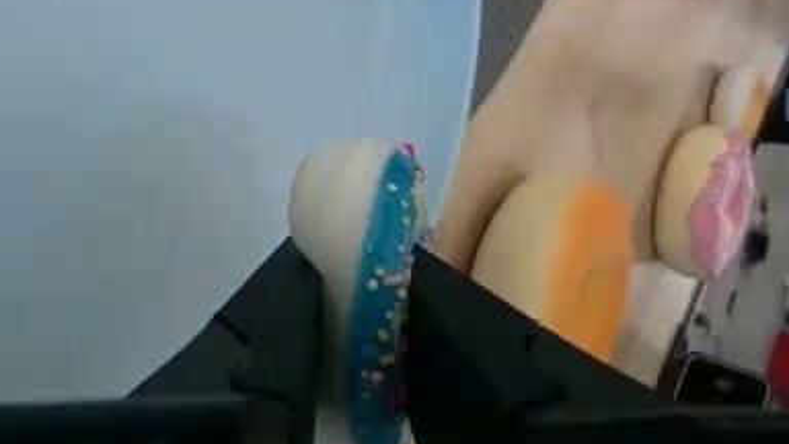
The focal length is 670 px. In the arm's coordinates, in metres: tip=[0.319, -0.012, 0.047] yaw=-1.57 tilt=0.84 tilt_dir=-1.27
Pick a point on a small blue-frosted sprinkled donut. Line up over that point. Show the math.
Small blue-frosted sprinkled donut: at (362, 196)
Going straight down, the gripper lands at: (227, 233)
Error right in the image ≈ -0.017 m (as if seen from straight overhead; perspective puts the point's pixel right of the landing spot)
Error up in the image ≈ 0.016 m
Image right, in the arm's axes = (cos(yaw), sin(yaw)) = (cos(-1.57), sin(-1.57)) = (0.001, -1.000)
Image up, in the arm's axes = (-sin(yaw), cos(yaw)) = (1.000, 0.001)
Move = error right · image right + error up · image up = -0.017 · (0.001, -1.000) + 0.016 · (1.000, 0.001) = (0.016, 0.017) m
Target = tip + move = (0.319, -0.012) + (0.016, 0.017) = (0.335, 0.005) m
Distance to move = √(0.016² + 0.017²) = 0.023 m
Lined up before moving (within 0.02 m)? 0.023 ≥ 0.02, so no
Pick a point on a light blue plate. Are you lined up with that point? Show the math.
Light blue plate: at (11, 46)
Going straight down, the gripper lands at: (227, 233)
Error right in the image ≈ -0.040 m
Error up in the image ≈ 0.036 m
Image right, in the arm's axes = (cos(yaw), sin(yaw)) = (cos(-1.57), sin(-1.57)) = (0.001, -1.000)
Image up, in the arm's axes = (-sin(yaw), cos(yaw)) = (1.000, 0.001)
Move = error right · image right + error up · image up = -0.040 · (0.001, -1.000) + 0.036 · (1.000, 0.001) = (0.036, 0.040) m
Target = tip + move = (0.319, -0.012) + (0.036, 0.040) = (0.355, 0.028) m
Distance to move = √(0.036² + 0.040²) = 0.054 m
Lined up (within 0.02 m)? 0.054 ≥ 0.02, so no
